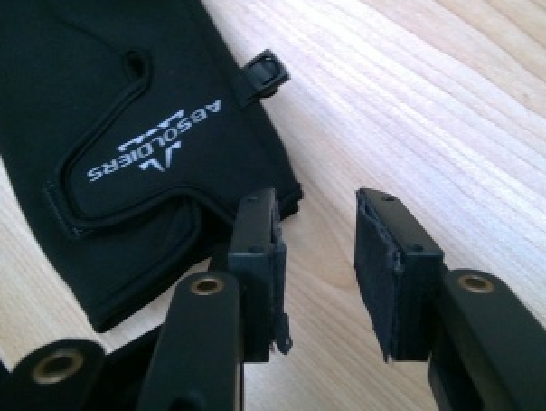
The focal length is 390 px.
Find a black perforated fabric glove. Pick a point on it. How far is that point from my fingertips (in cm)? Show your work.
Where the fingertips would meet: at (314, 216), depth ≈ 11.2 cm
Black perforated fabric glove: at (138, 143), depth ≈ 13.8 cm
Ahead = object depth - fingertip depth = 13.8 - 11.2 = 2.6 cm
Right of the fingertips ≈ -6.0 cm
Down from the fingertips ≈ -2.4 cm
Total distance = √(ahead² + right² + down²) = √(2.6² + (-6.0)² + (-2.4)²) = 7.0 cm
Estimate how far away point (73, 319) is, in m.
0.15
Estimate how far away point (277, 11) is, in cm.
18.2
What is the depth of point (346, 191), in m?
0.16
